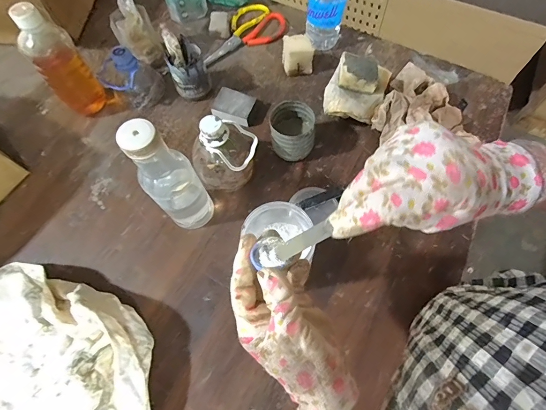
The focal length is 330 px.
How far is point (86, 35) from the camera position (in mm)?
689

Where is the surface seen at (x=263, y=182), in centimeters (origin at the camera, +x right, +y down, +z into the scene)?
(-1.3, -3.8, 55.2)

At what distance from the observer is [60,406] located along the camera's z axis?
411 millimetres

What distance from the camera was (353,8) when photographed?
1.284m

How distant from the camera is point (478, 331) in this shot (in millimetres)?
257

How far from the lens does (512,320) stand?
0.235 metres

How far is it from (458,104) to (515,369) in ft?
1.728

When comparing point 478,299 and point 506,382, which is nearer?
point 506,382

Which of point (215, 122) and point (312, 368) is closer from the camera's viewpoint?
point (312, 368)

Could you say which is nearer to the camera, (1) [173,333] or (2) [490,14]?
(1) [173,333]

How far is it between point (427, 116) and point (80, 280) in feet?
1.866

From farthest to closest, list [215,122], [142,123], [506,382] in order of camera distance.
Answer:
[215,122] > [142,123] > [506,382]

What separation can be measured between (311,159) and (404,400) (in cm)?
38.3

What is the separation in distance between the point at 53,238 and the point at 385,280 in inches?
19.62

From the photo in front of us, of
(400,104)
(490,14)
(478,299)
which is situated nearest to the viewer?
(478,299)

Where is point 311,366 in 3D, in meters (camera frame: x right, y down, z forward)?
(0.031, 0.124, 0.251)

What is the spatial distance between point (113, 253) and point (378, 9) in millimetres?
1274

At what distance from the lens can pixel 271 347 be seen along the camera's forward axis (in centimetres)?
26.0

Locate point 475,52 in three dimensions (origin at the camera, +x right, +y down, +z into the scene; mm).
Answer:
(771, -580, 1175)

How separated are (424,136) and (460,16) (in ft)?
3.974

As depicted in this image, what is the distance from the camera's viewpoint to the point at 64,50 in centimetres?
52.2

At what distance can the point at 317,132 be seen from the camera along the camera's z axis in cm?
57.9

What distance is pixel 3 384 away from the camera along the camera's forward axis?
44.2 centimetres
